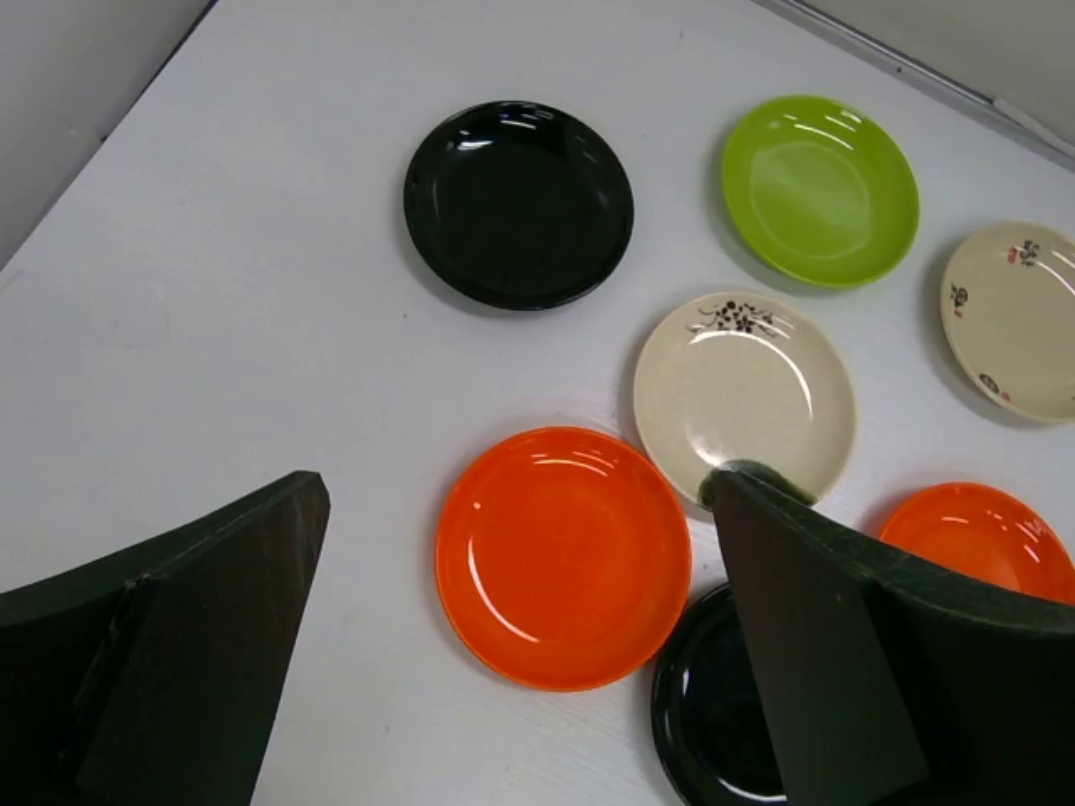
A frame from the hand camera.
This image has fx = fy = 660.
- Set the gripper width for the green plate at x=815, y=180: how wide is it?
- 15.0 cm
- For the log: distance between the green plate at x=815, y=180 and the cream round plate at x=741, y=382?
- 17.0 cm
- Given the cream round plate at x=741, y=382 and the glossy black plate at x=711, y=734, return the one closer to the camera.
- The glossy black plate
- What's the camera depth reading for the green plate at x=815, y=180?
- 47.9 cm
